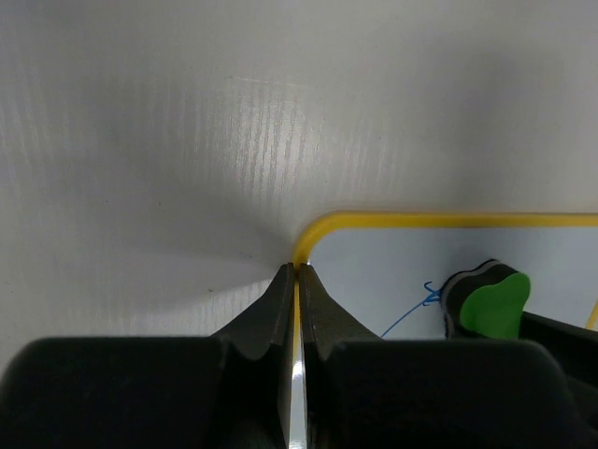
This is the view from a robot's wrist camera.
**Question:** For this photo, is the spot at pixel (519, 50) or the spot at pixel (147, 80) closer to the camera?
**Answer:** The spot at pixel (147, 80)

**Question:** depth from camera for the spot at pixel (67, 211)
**Answer:** 120 millimetres

**Question:** Estimate how far from the lens the spot at pixel (107, 90) is.
**Answer:** 112 millimetres

